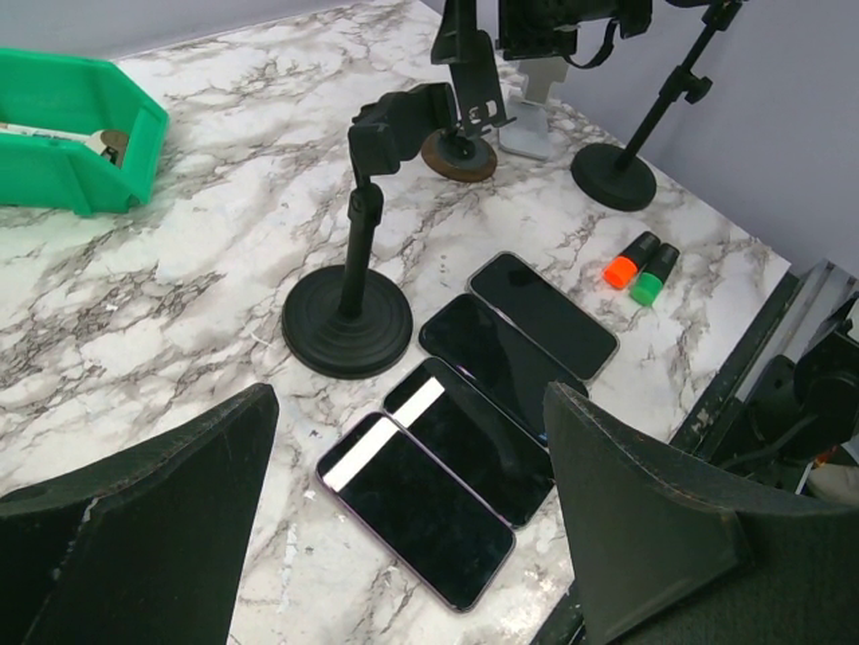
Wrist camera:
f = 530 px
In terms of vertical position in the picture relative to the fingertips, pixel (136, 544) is further down.
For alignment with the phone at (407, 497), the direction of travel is left.
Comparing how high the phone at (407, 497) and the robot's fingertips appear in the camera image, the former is lower.
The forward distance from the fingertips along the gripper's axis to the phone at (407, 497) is 7.0 cm.
